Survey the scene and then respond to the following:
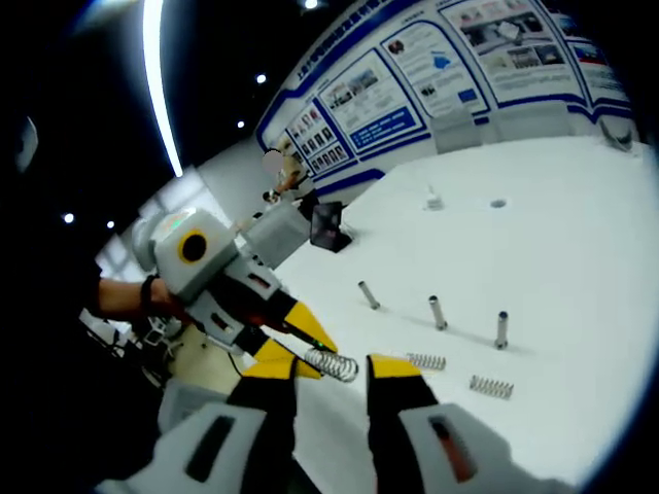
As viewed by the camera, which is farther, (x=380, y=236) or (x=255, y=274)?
(x=380, y=236)

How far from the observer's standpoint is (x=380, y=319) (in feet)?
1.094

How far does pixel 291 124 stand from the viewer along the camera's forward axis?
313.6 cm

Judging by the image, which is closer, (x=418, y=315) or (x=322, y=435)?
(x=322, y=435)

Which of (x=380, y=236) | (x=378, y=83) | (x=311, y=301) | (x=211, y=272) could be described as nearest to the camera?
(x=211, y=272)

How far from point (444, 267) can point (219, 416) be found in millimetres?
374

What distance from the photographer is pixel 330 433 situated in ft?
0.665

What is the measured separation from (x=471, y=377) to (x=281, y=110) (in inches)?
158.27

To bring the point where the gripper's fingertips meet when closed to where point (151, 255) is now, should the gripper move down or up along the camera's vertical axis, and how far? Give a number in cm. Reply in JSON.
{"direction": "up", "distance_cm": 6.1}

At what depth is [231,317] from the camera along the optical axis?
0.521 feet

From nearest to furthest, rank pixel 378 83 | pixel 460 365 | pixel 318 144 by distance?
pixel 460 365, pixel 378 83, pixel 318 144

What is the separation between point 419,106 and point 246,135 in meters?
3.988

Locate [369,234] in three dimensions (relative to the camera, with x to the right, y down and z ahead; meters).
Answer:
(0.104, -0.061, 0.622)

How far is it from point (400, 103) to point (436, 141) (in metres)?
0.641

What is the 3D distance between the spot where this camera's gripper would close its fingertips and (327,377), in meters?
0.203

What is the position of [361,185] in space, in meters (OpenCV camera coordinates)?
(0.440, -1.066, 3.190)

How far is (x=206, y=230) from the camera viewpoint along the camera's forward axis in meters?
0.149

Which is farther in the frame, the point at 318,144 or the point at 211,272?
the point at 318,144

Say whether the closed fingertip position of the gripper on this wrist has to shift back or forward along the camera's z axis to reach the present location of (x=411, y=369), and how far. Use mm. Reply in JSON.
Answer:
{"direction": "back", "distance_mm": 49}

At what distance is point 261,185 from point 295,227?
11.154 feet

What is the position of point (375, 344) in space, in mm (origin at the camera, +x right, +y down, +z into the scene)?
(62, 131, 296)

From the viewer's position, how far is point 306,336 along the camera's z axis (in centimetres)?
15.2

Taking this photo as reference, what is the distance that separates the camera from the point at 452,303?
0.901ft

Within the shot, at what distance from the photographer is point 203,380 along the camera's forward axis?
182.9 cm

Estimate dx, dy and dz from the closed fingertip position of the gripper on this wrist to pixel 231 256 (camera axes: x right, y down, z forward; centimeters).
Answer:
(-9.8, -6.0, 5.9)

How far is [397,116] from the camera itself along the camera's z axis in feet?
6.389

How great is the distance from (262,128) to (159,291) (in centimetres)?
466.7
